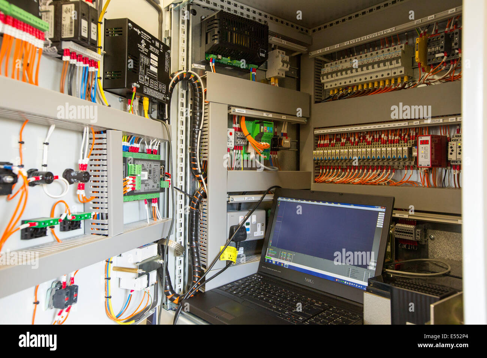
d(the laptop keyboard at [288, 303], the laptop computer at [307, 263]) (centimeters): 12.6
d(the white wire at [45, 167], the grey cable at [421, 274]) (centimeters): 71.6
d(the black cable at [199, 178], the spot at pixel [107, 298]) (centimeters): 33.2
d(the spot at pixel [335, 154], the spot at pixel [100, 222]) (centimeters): 69.8
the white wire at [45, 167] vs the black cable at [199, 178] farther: black cable
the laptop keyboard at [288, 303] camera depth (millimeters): 809
